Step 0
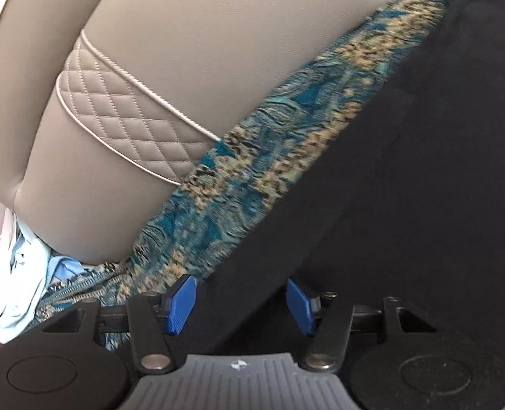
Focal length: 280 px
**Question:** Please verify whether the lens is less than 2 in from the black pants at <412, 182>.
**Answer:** Nope.

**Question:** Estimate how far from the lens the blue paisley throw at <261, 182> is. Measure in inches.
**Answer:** The camera is 9.1 in from the blue paisley throw at <261, 182>.

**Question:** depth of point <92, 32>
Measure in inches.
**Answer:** Estimated at 9.0 in.

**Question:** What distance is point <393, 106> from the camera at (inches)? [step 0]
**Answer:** Looks like 6.2 in.

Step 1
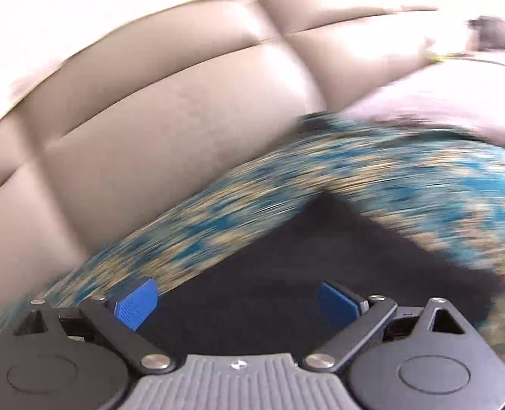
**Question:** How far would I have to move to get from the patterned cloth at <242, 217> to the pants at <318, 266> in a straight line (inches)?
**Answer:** Approximately 5.4 in.

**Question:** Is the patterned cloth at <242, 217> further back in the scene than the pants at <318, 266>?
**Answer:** Yep.

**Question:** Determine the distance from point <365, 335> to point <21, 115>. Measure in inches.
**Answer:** Roughly 27.4 in in a straight line.

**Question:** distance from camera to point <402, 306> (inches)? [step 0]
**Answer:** About 3.1 in.

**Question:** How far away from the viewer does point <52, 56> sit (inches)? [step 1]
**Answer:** Maybe 17.4 in.

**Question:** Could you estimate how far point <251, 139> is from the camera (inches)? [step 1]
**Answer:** Around 22.9 in.

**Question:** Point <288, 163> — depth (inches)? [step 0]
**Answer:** 8.5 in from the camera.

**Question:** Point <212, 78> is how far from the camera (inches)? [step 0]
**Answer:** Close to 10.3 in.

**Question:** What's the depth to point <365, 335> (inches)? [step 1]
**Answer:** Approximately 2.6 in.

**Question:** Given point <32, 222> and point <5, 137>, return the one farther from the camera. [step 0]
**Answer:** Point <32, 222>.

